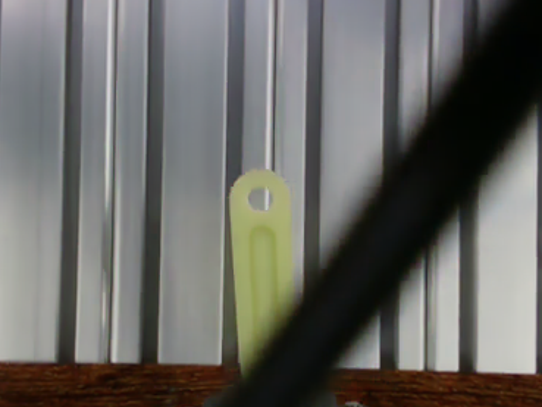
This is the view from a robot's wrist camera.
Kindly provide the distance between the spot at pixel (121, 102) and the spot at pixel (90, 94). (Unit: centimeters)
1.5
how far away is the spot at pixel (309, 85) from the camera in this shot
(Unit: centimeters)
33.5
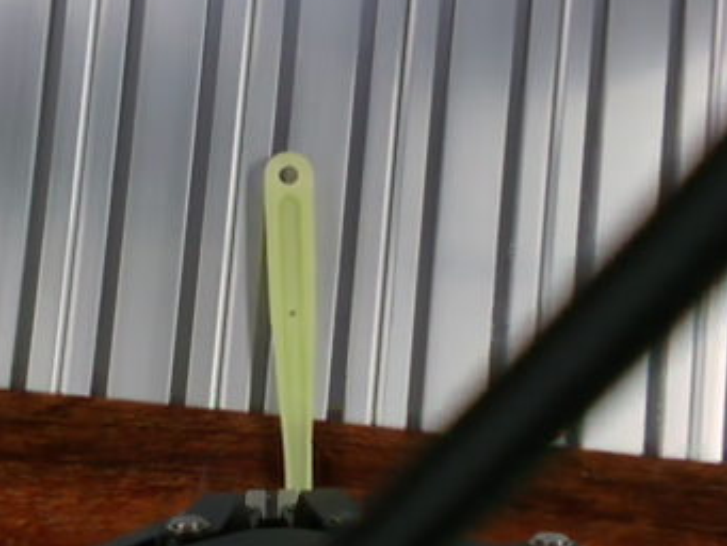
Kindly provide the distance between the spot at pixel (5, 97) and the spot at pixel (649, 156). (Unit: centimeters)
32.9
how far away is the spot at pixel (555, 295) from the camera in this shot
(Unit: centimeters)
49.9
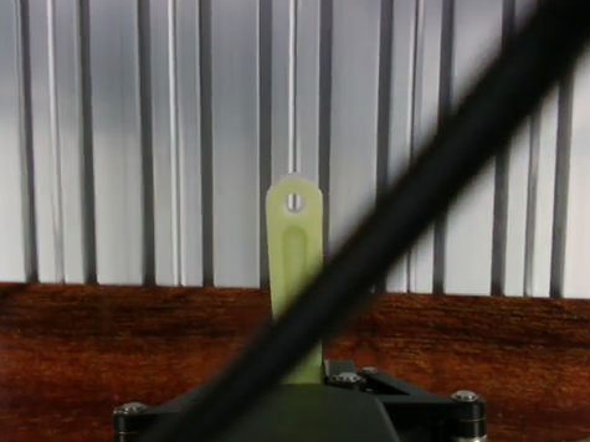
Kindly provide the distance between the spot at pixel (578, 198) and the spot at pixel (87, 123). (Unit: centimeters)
34.1
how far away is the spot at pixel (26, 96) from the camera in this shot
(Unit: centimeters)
39.3
